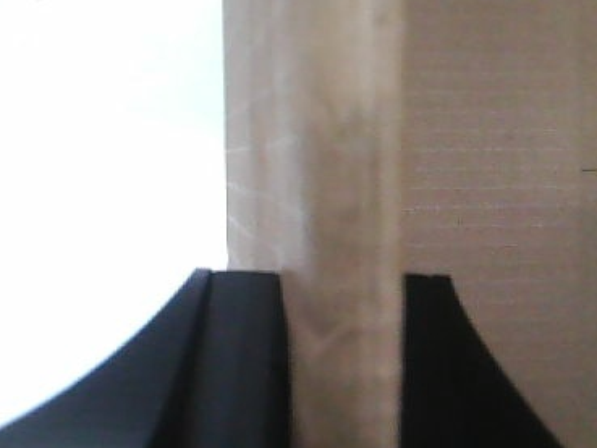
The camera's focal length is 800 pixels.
Okay, the box @ (x=309, y=44) versus pixel (x=270, y=149): which one's closer to the camera? The box @ (x=309, y=44)
Okay, pixel (x=570, y=18) versus pixel (x=190, y=84): which one's closer to the camera? Pixel (x=570, y=18)
Okay, pixel (x=503, y=254) versus pixel (x=499, y=400): which one's closer to the camera? Pixel (x=499, y=400)
Need depth of pixel (x=460, y=122) from the camera. Roughly is fine. About 32 cm
What distance separates the box @ (x=309, y=44) from pixel (x=478, y=46)? Roughly is fine. About 24 cm
Find the real distance, not the image one, between pixel (x=570, y=18) and pixel (x=190, y=84). Roughly is fine. About 41 cm
How far is pixel (x=478, y=46) from where the picture was taken? Roughly is fine. About 32 cm
